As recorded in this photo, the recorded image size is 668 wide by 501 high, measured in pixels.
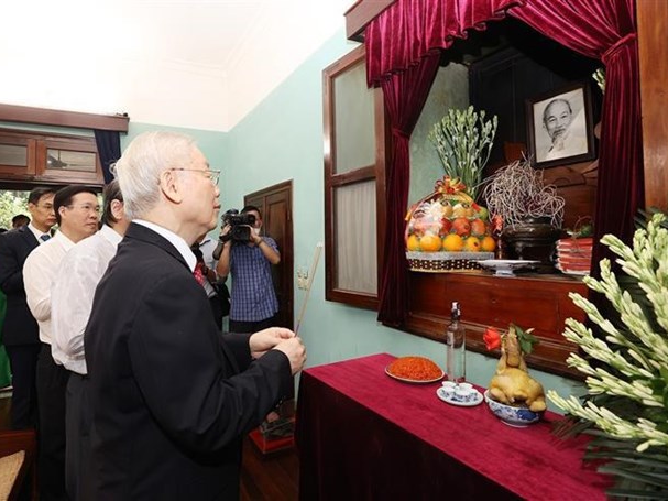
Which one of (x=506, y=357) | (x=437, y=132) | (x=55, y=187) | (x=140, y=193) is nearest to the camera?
(x=140, y=193)

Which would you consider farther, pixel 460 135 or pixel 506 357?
pixel 460 135

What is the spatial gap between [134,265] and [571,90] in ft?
6.02

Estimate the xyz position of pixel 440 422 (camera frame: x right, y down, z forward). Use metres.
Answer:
(0.32, 0.51, 1.17)

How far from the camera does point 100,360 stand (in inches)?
34.0

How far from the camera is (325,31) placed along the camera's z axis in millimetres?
2742

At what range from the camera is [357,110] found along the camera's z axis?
7.36 feet

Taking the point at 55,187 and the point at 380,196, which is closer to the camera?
the point at 380,196

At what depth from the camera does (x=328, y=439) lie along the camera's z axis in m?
1.52

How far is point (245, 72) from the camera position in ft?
14.1

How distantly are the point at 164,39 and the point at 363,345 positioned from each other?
151 inches

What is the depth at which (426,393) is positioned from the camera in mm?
1409

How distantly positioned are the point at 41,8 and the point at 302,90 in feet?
8.86

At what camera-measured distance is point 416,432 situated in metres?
1.12

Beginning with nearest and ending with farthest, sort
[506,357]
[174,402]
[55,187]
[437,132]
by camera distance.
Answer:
[174,402] → [506,357] → [437,132] → [55,187]

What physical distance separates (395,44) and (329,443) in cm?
172

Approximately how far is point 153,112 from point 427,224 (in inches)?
161

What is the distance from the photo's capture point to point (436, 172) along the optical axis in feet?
7.05

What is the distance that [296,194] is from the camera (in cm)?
317

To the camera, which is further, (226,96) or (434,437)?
(226,96)

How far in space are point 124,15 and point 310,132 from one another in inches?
93.3

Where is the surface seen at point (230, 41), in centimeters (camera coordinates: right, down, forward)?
(-110, -223, 418)

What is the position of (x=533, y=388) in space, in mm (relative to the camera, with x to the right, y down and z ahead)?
(580, 401, 1147)
